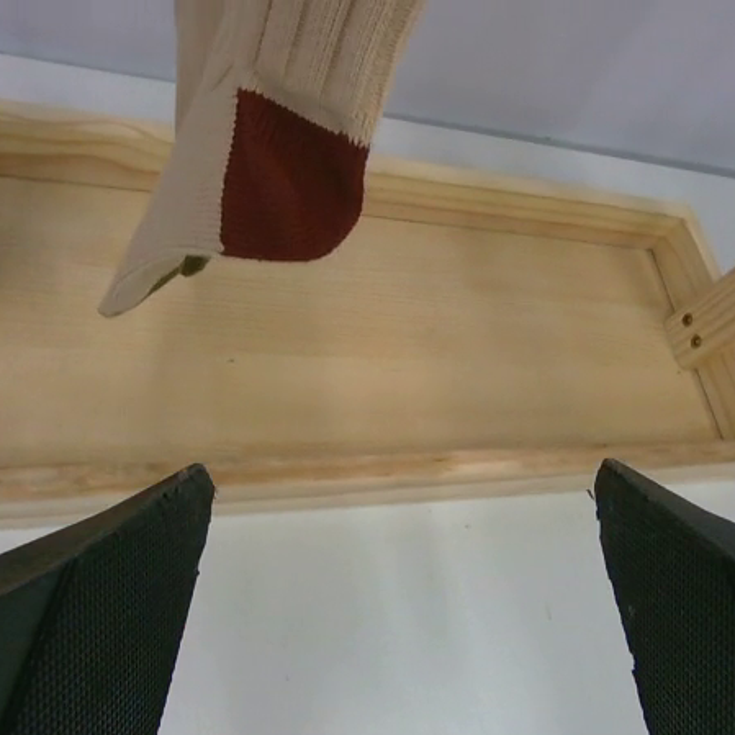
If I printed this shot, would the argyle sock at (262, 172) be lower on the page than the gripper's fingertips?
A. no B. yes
A.
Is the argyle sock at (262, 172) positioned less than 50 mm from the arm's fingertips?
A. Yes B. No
B.
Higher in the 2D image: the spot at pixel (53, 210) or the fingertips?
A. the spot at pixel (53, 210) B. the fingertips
A.
